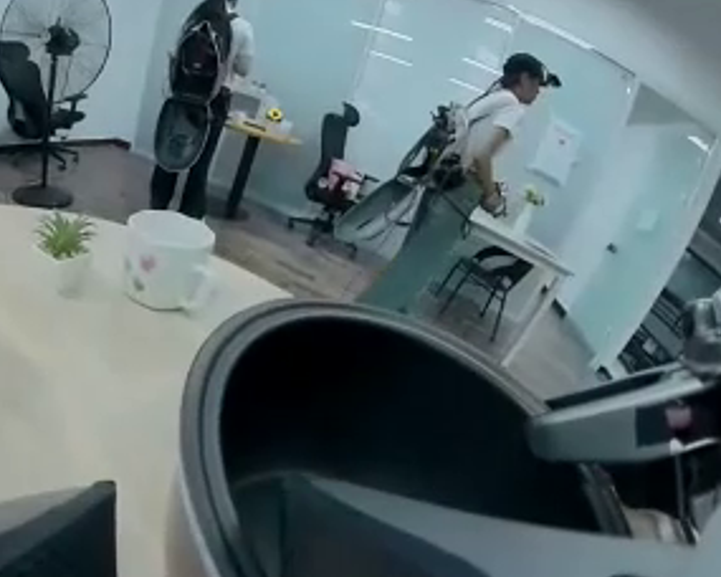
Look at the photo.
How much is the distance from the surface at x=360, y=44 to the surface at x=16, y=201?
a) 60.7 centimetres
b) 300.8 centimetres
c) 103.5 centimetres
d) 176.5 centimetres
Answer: b
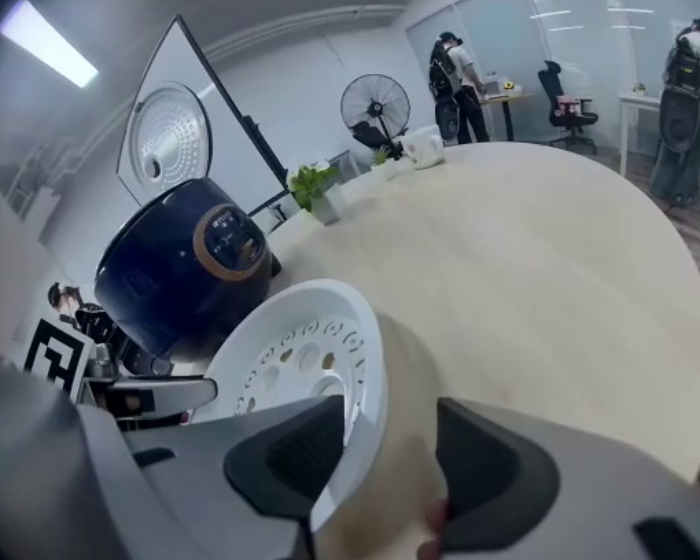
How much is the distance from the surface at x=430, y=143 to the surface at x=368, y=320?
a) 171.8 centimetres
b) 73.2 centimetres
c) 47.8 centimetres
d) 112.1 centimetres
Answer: c
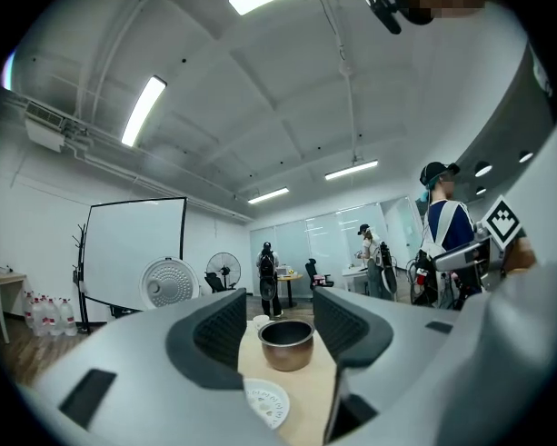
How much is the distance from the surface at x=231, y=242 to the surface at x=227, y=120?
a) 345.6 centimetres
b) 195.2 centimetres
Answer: a
